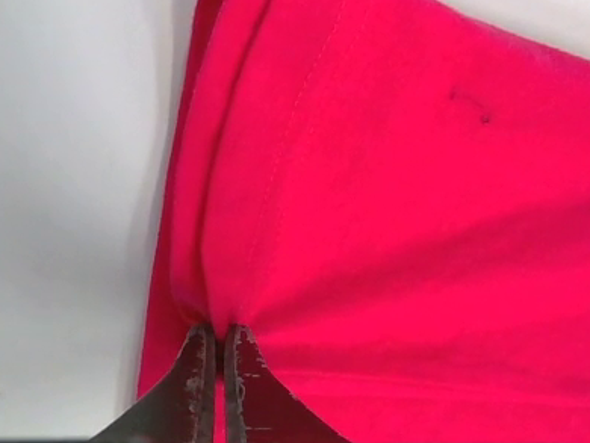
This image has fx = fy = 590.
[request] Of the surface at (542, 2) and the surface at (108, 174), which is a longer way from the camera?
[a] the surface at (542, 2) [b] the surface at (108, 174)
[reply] a
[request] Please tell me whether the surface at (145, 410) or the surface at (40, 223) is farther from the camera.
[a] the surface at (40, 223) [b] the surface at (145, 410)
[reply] a
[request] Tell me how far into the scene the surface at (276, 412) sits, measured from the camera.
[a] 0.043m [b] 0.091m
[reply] b
